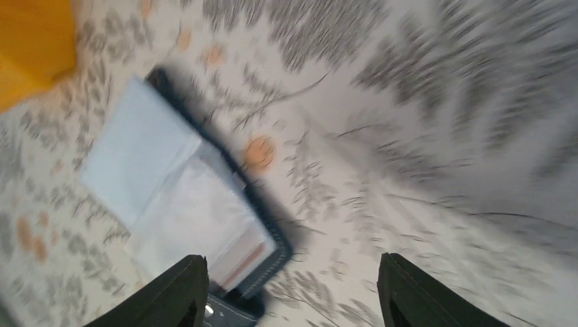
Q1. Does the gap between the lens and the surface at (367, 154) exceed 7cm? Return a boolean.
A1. True

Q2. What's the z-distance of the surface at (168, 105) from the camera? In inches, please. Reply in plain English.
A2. The camera is separated from the surface at (168, 105) by 6.8in.

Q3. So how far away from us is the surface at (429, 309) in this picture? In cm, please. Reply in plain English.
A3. The surface at (429, 309) is at a depth of 6.3cm.

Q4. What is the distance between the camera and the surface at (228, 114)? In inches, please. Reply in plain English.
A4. The camera is separated from the surface at (228, 114) by 6.8in.

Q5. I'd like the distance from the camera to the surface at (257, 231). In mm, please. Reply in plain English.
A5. Looking through the camera, the surface at (257, 231) is about 154mm away.

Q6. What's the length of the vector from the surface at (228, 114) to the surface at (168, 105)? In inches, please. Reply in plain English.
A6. The Euclidean distance from the surface at (228, 114) to the surface at (168, 105) measures 1.4in.

